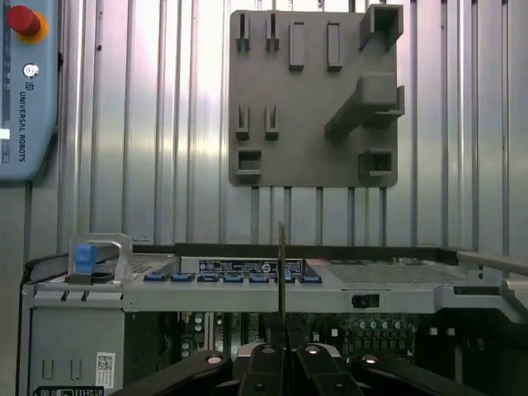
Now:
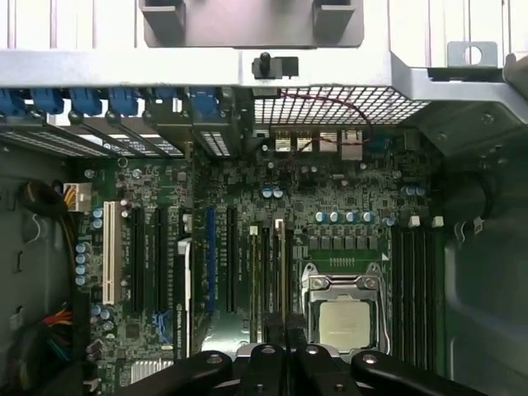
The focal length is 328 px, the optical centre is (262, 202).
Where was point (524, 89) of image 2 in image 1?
[512, 303]
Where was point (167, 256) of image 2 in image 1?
hidden
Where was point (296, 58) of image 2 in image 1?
[378, 295]
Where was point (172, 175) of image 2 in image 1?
hidden
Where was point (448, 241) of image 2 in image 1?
[457, 342]
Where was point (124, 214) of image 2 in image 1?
[219, 321]
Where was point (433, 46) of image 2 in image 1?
[450, 186]
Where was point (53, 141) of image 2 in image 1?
hidden
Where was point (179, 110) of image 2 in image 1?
hidden
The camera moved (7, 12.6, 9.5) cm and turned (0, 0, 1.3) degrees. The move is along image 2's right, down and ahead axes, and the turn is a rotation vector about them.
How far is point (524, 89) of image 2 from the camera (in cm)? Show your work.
Match in image 1: (512, 303)
Lens distortion: small
Corrected for the turn = (512, 303) rotated by (0, 0, -1.3) degrees = (514, 297)
Shift in y = 297 - 89 = 208 px
Pixels from centre = 297 - 202 = 95 px
Depth = (focal length × move down - pixels from centre × move ahead) / shift = (328 × 12.6 - 95 × 9.5) / 208 = (4132.8 - 902.5) / 208 = 3230.3 / 208 = 15.5 cm
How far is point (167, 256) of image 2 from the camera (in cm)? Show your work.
Match in image 1: hidden, so can't triangulate
Estimated depth ≈ 28.2 cm
